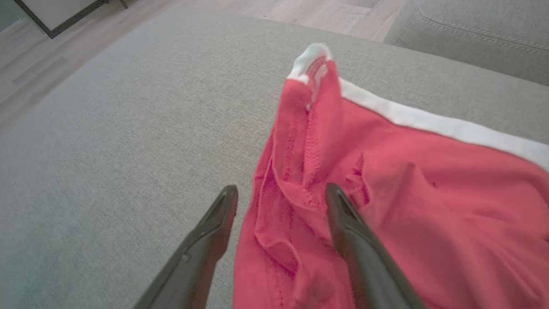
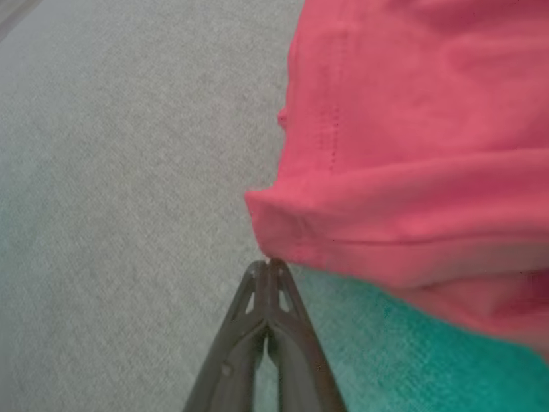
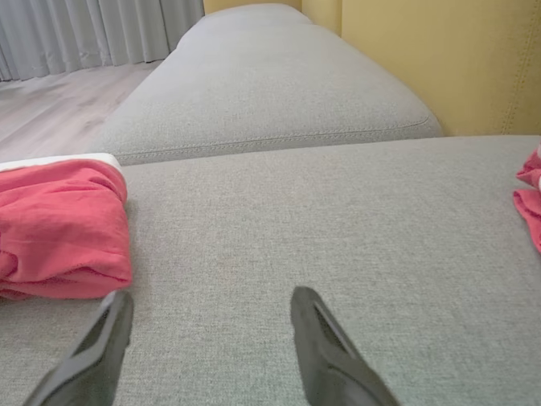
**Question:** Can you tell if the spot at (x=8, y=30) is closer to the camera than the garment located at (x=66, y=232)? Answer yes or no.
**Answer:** No.

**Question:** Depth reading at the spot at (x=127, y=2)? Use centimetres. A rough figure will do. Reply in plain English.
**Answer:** In camera coordinates, the spot at (x=127, y=2) has a depth of 334 centimeters.

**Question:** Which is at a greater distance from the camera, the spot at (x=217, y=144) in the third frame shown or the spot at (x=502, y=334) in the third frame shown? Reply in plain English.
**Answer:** Depth comparison of the spot at (x=217, y=144) in the third frame shown and the spot at (x=502, y=334) in the third frame shown: the farther is the spot at (x=217, y=144) in the third frame shown.

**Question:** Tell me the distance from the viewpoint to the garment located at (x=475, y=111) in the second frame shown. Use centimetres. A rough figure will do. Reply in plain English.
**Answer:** In camera coordinates, the garment located at (x=475, y=111) in the second frame shown has a depth of 8 centimeters.

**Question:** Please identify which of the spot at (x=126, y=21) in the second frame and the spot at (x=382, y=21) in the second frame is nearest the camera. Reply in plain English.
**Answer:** The spot at (x=126, y=21) in the second frame and the spot at (x=382, y=21) in the second frame differ in depth, and the closer of them is the spot at (x=382, y=21) in the second frame.

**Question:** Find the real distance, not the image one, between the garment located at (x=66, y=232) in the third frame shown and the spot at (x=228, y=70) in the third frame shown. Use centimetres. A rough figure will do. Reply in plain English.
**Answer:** Straight-line distance, the garment located at (x=66, y=232) in the third frame shown to the spot at (x=228, y=70) in the third frame shown: 70 centimeters.

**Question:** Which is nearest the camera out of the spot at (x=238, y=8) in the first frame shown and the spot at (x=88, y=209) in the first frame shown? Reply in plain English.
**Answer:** Between the spot at (x=88, y=209) in the first frame shown and the spot at (x=238, y=8) in the first frame shown, the nearer to the camera turns out to be the spot at (x=88, y=209) in the first frame shown.

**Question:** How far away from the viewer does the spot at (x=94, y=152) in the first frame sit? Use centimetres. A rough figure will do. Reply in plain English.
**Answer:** Along the camera's viewing axis, the spot at (x=94, y=152) in the first frame is 24 centimeters out.

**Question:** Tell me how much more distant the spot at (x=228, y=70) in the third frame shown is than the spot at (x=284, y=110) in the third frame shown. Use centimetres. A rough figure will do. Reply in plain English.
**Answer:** From the viewpoint, the spot at (x=228, y=70) in the third frame shown is farther than the spot at (x=284, y=110) in the third frame shown by approximately 21 centimeters.

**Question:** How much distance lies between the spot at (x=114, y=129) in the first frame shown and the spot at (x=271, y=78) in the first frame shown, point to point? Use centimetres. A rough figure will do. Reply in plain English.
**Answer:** Measured point to point, the spot at (x=114, y=129) in the first frame shown and the spot at (x=271, y=78) in the first frame shown are 19 centimeters apart.

